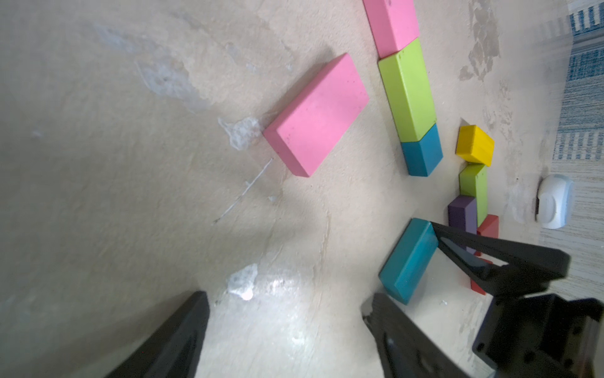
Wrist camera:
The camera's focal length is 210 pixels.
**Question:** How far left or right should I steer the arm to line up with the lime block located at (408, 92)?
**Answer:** Laterally, the lime block located at (408, 92) lies away from the gripper tips by 0.076 meters right.

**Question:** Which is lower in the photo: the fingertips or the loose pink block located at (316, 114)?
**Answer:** In the photo, the fingertips appear lower than the loose pink block located at (316, 114).

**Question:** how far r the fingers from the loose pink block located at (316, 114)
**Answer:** The gap from the gripper tips to the loose pink block located at (316, 114) is around 0.082 meters.

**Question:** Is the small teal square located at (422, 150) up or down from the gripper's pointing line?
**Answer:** In the gripper's own frame, pointing straight at the small teal square located at (422, 150) requires the gripper to move up.

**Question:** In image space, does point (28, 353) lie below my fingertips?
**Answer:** Yes.

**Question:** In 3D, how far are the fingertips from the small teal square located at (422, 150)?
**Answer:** The gap from the gripper tips to the small teal square located at (422, 150) is around 0.133 meters.

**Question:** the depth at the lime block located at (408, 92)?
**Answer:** The lime block located at (408, 92) is at a depth of 0.138 meters.

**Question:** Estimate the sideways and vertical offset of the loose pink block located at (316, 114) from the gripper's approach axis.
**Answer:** In the end effector's frame, pointing the fingers straight at the loose pink block located at (316, 114) calls for a shift of 0.011 meters right and 0.071 meters up.

